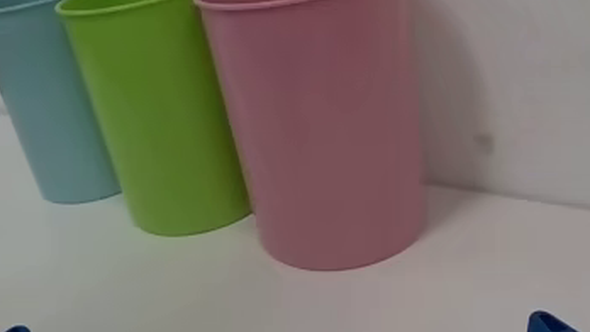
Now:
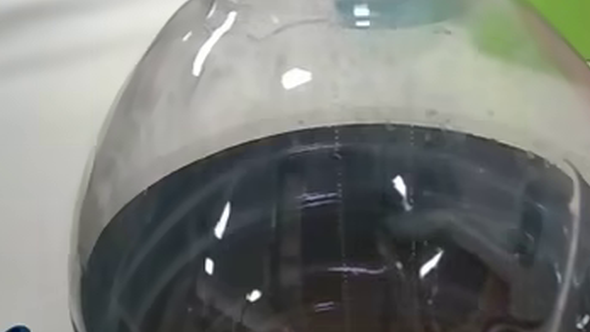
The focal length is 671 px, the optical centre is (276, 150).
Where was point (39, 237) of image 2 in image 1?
out of view
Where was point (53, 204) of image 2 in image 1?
out of view
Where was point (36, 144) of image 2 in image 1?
out of view
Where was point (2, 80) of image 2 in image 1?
out of view
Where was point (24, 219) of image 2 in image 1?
out of view
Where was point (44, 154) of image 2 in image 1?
out of view
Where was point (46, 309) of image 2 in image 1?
out of view
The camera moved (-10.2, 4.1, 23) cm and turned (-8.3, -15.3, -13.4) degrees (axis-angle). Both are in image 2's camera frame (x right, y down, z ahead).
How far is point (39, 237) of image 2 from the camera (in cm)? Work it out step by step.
Match in image 1: out of view, so can't triangulate
Estimated depth ≈ 29.9 cm
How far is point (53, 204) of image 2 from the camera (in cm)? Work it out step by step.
Match in image 1: out of view, so can't triangulate
Estimated depth ≈ 32.2 cm
